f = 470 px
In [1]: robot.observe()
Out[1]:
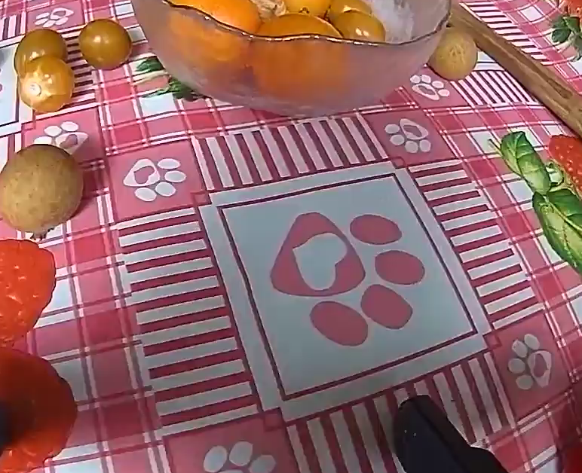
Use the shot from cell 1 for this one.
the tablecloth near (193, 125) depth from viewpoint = 0.160 metres
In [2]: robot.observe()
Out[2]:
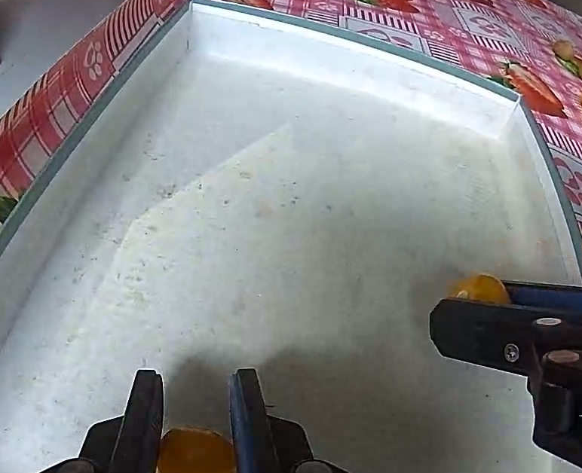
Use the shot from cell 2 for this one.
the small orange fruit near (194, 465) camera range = 0.104 metres
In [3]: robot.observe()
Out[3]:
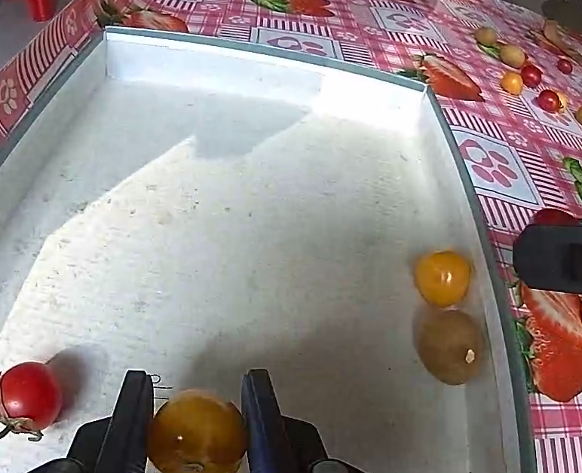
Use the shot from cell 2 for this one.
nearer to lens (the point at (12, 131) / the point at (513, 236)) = the point at (12, 131)
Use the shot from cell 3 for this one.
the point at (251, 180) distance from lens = 0.226 metres
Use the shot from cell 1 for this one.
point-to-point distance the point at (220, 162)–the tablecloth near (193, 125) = 0.020 metres
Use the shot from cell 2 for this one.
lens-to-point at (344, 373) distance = 0.149 metres
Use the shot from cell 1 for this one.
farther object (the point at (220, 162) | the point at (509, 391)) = the point at (220, 162)
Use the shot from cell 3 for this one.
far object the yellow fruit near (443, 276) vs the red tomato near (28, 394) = the yellow fruit
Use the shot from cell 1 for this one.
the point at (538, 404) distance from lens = 0.125 metres
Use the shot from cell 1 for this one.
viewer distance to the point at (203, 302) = 0.125 metres
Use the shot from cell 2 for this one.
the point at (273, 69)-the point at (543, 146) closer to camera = the point at (543, 146)
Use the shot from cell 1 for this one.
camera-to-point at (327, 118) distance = 0.174 metres
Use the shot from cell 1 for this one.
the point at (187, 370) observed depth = 0.114 metres
